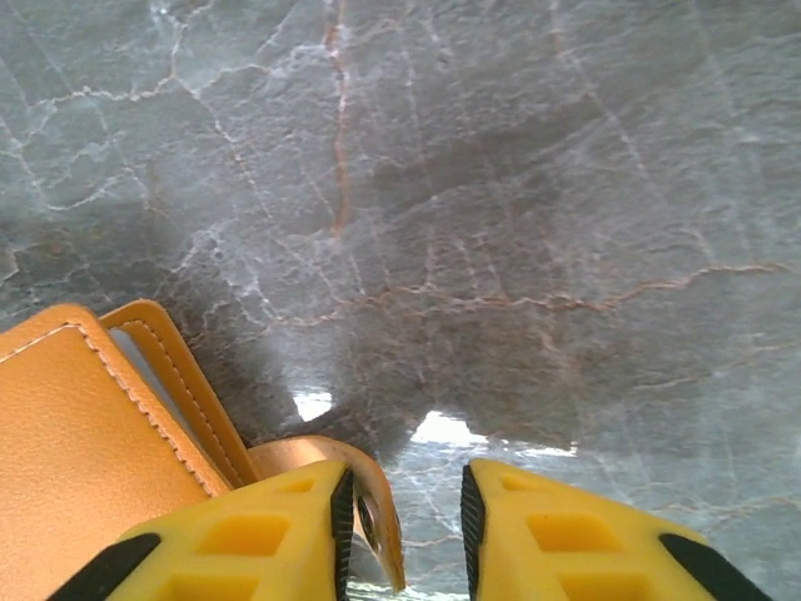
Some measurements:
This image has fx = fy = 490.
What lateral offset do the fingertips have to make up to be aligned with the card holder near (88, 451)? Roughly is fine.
6 cm to the left
